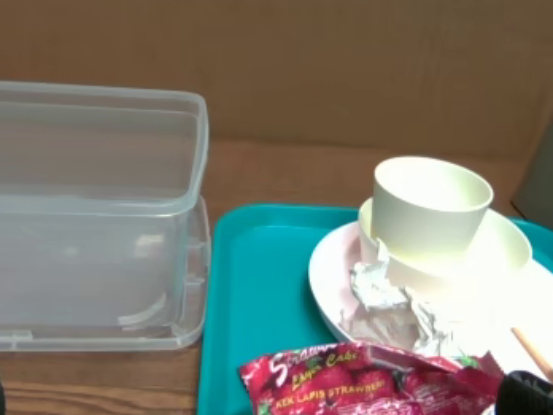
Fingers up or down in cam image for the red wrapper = down
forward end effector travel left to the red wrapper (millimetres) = 123
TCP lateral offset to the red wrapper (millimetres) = right 57
